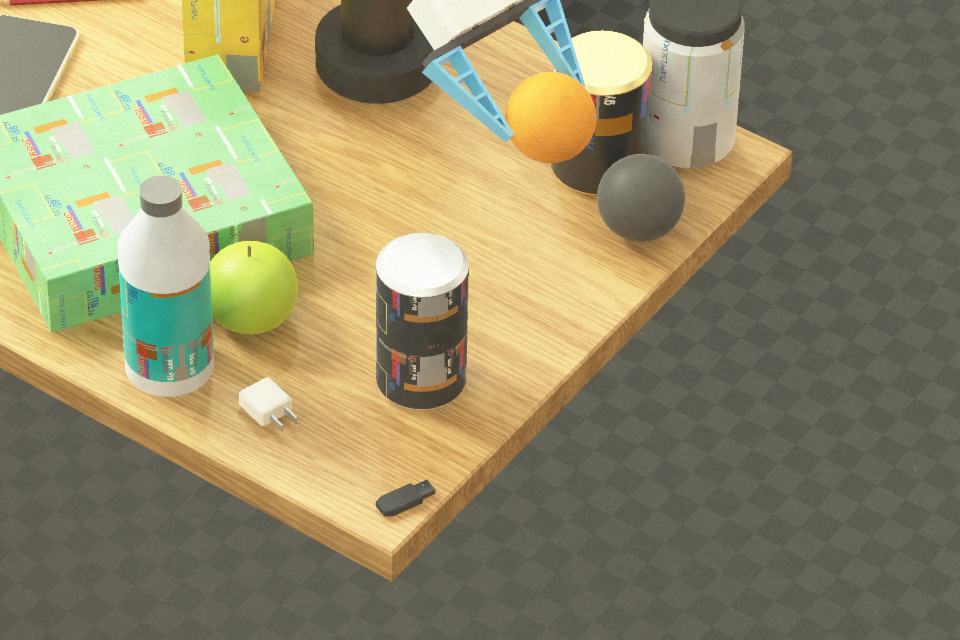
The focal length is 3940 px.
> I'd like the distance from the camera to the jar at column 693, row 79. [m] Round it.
3.0
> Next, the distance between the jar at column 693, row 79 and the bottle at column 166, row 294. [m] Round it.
0.5
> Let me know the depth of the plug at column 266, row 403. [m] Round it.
2.8
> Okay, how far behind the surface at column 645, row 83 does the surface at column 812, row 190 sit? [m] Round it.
1.3
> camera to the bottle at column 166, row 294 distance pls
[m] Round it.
2.8
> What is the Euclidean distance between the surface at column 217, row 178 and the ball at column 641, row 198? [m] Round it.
0.3
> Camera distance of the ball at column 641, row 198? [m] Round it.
2.9
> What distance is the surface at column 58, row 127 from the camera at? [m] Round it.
3.0
